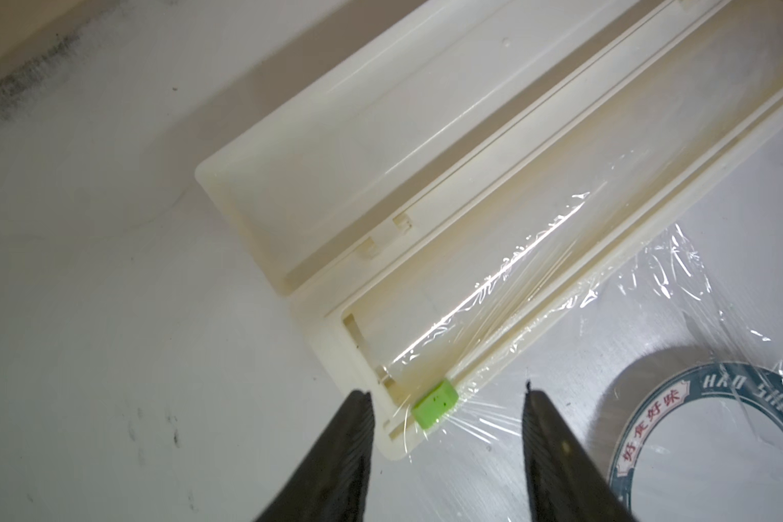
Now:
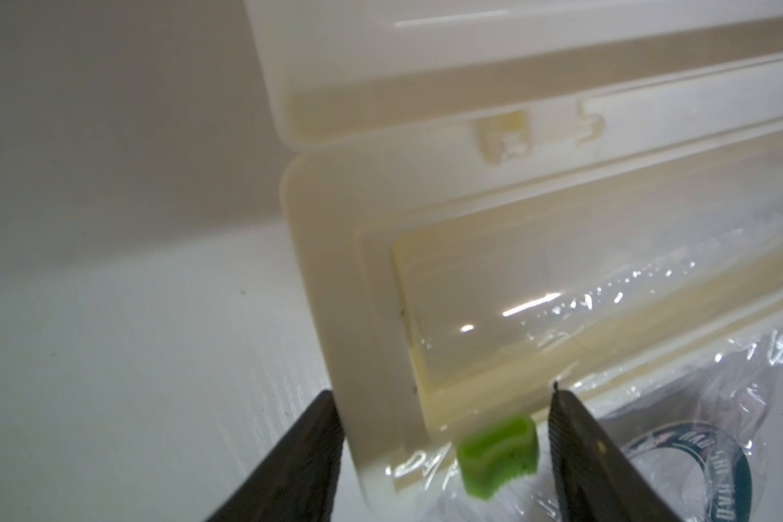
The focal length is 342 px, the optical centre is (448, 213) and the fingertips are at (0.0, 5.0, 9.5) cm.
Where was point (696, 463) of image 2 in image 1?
[745, 405]
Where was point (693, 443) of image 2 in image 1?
[724, 386]
